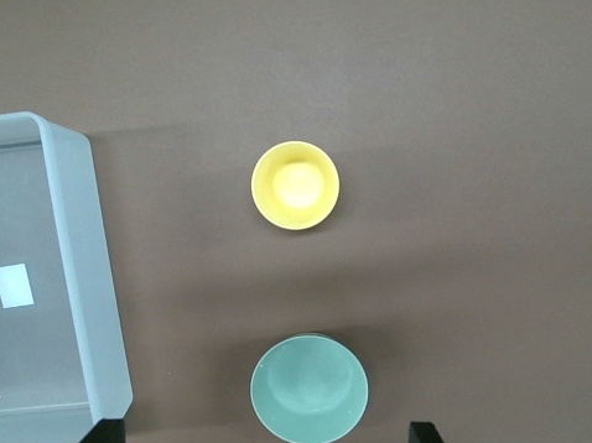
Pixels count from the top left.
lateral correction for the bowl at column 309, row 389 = right
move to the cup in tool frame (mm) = right: 6, up: 97 and forward: 339
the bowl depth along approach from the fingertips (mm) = 362
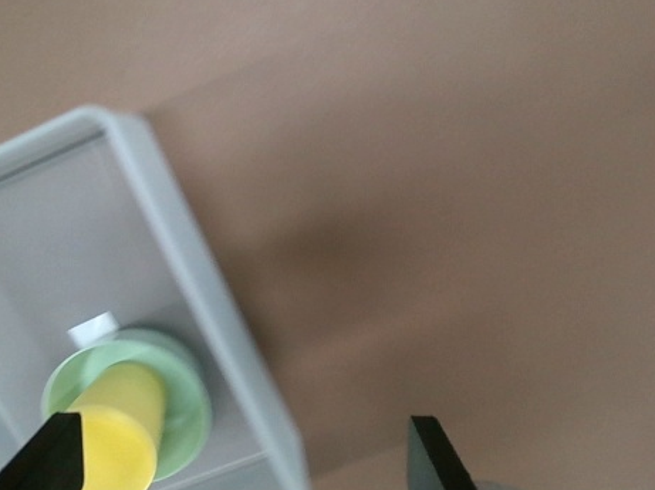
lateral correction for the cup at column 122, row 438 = left
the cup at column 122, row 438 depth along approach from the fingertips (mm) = 134
